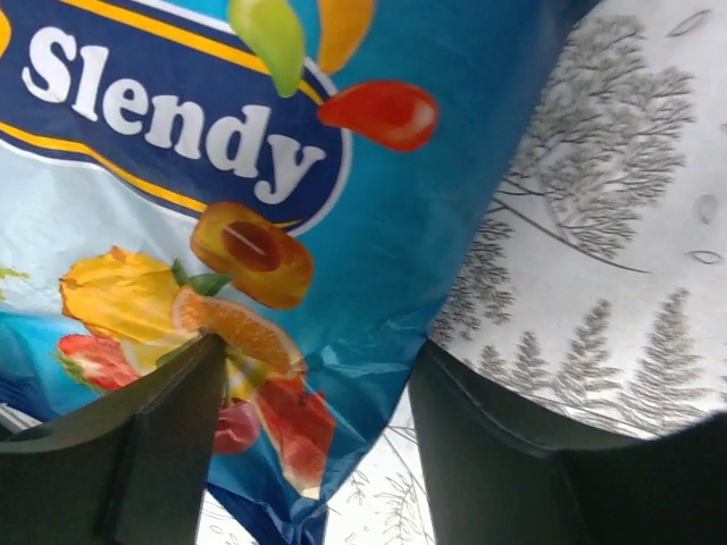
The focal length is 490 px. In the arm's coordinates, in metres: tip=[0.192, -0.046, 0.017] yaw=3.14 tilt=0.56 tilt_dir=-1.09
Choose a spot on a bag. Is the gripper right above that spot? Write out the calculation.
Bag: pixel (153, 170)
Where the gripper would land: (317, 339)
Offset right in the image ≈ -0.023 m
Offset up in the image ≈ 0.056 m
Image right, in the arm's axes = (cos(yaw), sin(yaw)) = (cos(3.14), sin(3.14)) = (-1.000, 0.002)
Image up, in the arm's axes = (-sin(yaw), cos(yaw)) = (-0.002, -1.000)
Move = offset right × image right + offset up × image up = -0.023 × (-1.000, 0.002) + 0.056 × (-0.002, -1.000) = (0.023, -0.056) m
New position = tip + move = (0.192, -0.046) + (0.023, -0.056) = (0.215, -0.102) m
Distance to move = √(0.023² + (-0.056)²) = 0.061 m
Lined up (within 0.02 m)? 0.061 ≥ 0.02, so no
